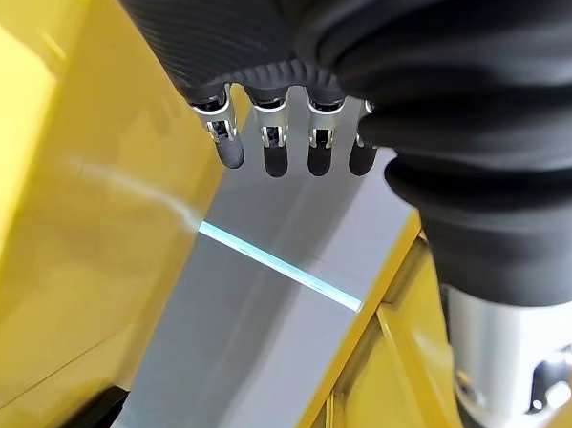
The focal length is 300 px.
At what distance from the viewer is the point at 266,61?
0.278ft

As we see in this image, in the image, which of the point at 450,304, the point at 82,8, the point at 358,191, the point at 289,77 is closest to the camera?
the point at 450,304

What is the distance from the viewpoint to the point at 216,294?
720 millimetres

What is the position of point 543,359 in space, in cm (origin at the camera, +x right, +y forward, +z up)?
(5.1, 5.7, -2.9)

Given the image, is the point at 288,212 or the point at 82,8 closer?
the point at 82,8

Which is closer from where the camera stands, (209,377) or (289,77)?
(289,77)

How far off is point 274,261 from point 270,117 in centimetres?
57.6

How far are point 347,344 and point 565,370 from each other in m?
0.40

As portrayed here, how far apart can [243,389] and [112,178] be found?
70.0 cm

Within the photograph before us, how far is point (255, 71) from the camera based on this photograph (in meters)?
0.09

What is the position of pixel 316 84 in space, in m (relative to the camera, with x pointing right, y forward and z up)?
(0.010, 0.101, 0.043)

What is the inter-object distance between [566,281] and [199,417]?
90.4 cm

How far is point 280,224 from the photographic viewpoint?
0.70m

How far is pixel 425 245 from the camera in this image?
36.8 centimetres

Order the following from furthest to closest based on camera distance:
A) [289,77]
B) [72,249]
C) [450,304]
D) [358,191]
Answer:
[358,191], [72,249], [289,77], [450,304]

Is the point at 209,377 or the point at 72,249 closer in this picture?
the point at 72,249

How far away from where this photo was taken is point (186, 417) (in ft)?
2.46

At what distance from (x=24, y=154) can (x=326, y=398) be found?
45.9cm

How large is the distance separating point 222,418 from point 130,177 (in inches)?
29.76

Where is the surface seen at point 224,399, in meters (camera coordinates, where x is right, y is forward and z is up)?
(-0.154, 0.738, -0.469)

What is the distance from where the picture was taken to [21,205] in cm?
15.5

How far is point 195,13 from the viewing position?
0.238ft

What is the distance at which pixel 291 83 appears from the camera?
0.10 meters
